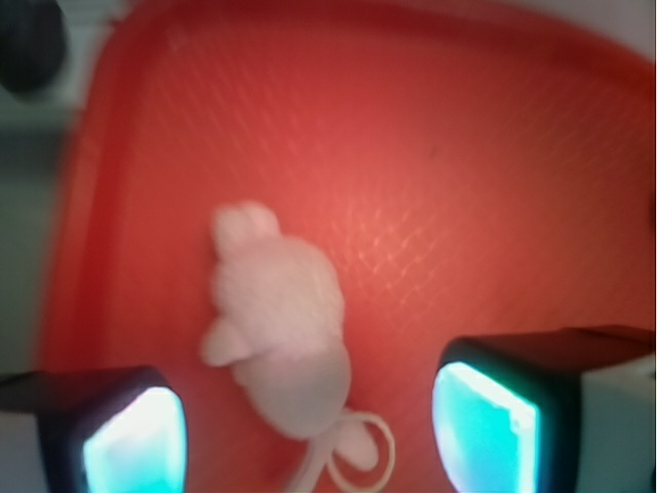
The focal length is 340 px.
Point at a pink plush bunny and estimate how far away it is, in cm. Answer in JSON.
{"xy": [277, 331], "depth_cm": 10.2}
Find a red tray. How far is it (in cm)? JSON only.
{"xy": [459, 148], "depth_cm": 14.6}
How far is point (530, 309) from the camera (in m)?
0.142
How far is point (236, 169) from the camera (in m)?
0.137
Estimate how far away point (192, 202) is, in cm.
13.5
